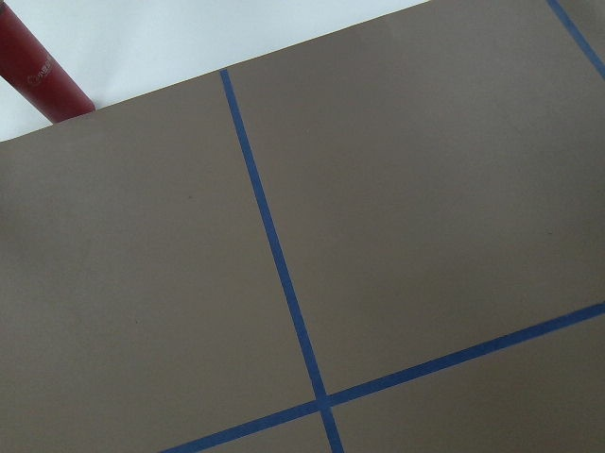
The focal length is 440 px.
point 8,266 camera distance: 19 inches.
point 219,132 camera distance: 20 inches.
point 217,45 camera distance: 27 inches.
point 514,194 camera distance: 17 inches.
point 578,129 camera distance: 18 inches.
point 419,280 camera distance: 17 inches.
